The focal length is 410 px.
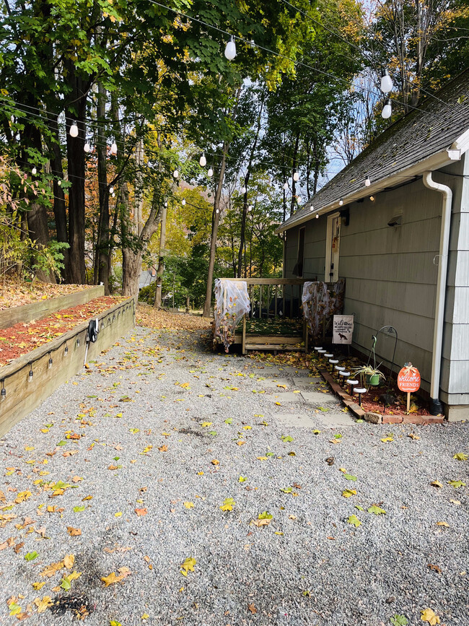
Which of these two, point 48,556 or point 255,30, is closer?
point 48,556

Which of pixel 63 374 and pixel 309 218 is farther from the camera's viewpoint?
pixel 309 218

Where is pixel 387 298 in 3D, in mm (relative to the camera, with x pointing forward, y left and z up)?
(6070, -2248, 213)

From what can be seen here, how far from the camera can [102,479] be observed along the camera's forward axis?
3.26 m

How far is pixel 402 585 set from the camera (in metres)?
2.21

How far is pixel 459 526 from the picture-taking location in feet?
8.98

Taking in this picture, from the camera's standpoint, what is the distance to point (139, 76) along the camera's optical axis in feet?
28.7

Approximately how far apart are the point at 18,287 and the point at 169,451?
532 centimetres

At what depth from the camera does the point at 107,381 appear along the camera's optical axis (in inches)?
234

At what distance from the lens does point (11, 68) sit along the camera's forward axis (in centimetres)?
788

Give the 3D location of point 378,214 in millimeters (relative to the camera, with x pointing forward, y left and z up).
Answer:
(6484, -2265, 1544)

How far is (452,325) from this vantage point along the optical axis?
174 inches

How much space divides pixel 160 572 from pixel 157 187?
515 inches

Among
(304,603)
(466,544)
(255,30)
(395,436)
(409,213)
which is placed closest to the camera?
(304,603)

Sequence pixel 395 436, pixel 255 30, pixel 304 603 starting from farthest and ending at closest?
pixel 255 30 > pixel 395 436 > pixel 304 603

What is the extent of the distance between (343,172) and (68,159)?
7.49 metres

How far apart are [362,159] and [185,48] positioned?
15.8 feet

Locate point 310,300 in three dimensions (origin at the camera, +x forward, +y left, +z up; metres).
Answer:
(7.85, -1.45, 0.25)

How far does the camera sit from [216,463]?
359cm

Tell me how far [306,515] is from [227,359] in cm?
491

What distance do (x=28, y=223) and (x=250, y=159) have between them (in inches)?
549

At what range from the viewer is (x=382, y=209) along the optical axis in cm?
632

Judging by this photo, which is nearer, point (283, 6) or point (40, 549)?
point (40, 549)
